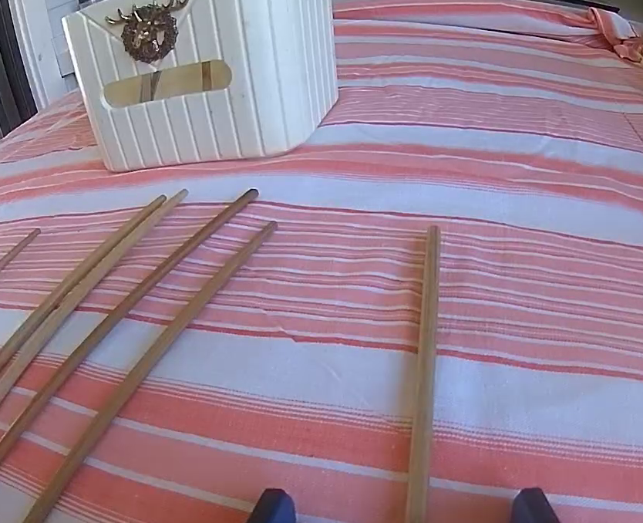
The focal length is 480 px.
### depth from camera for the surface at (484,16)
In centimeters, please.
55

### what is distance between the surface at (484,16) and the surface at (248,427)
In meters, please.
0.61

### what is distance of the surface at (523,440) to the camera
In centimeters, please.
12

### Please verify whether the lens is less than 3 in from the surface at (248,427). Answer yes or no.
No

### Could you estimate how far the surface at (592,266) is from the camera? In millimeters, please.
173

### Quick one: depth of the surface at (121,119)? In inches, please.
11

